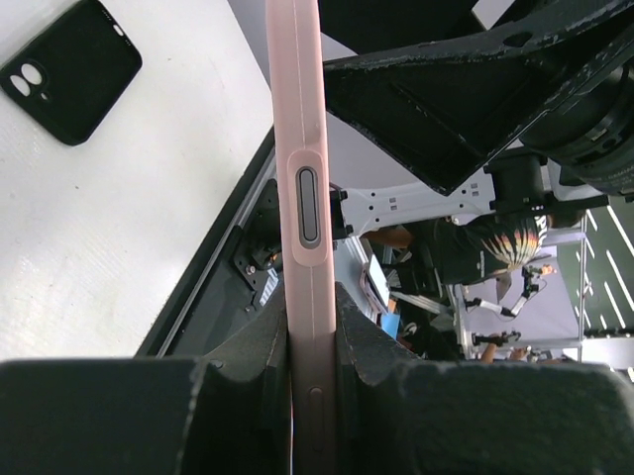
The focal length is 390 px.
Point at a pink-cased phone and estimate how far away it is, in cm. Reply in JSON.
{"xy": [293, 39], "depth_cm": 8.9}
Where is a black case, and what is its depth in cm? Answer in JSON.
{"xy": [86, 63], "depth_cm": 36.3}
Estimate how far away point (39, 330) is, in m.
0.30
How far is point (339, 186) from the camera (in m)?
0.91
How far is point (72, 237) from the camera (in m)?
0.33
